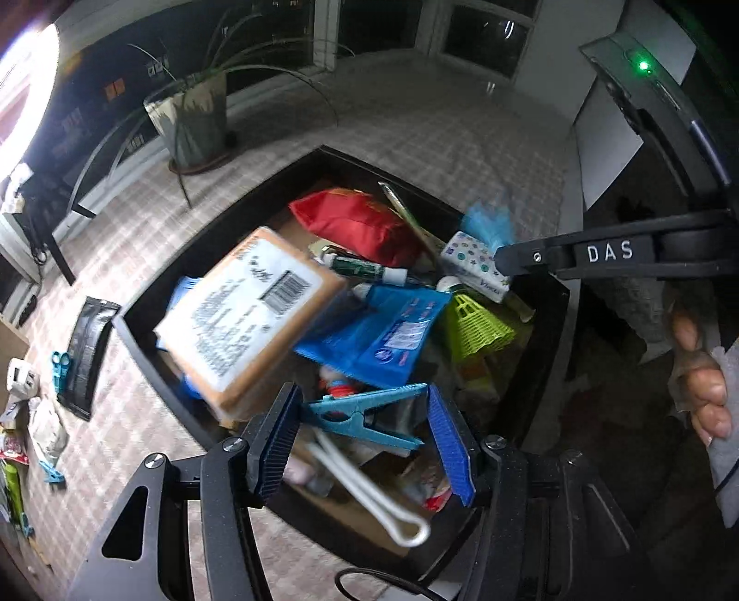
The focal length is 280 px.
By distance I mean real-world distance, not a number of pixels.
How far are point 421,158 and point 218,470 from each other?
0.544m

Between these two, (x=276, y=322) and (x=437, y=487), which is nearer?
(x=276, y=322)

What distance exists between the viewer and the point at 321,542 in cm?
15.4

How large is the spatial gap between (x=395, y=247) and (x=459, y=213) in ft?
0.340

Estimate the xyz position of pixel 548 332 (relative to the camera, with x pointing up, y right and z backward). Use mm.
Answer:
(-20, 196, -252)

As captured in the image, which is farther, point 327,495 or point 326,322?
point 327,495

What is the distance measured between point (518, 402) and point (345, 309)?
190 mm

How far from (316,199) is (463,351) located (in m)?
0.193

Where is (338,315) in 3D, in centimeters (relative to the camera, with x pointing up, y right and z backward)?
(-0.1, -1.7, -18.5)

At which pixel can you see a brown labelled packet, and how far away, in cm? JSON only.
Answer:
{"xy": [250, 319], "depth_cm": 15.9}

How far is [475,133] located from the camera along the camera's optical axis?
565mm

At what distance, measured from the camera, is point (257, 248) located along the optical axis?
181 mm

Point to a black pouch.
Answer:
(90,356)

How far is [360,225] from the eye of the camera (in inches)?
9.33

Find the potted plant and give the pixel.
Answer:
(194,120)

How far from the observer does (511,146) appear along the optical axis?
0.563m

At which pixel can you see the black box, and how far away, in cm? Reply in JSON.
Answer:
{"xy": [139, 333], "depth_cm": 22.6}

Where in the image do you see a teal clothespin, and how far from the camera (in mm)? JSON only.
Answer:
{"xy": [360, 414], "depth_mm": 116}

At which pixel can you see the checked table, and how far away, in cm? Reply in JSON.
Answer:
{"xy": [416, 116], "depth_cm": 56.2}

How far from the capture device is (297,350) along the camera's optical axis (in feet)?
0.537

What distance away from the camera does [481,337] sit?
204 mm

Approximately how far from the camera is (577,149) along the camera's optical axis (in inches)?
28.06

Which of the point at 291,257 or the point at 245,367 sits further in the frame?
the point at 291,257
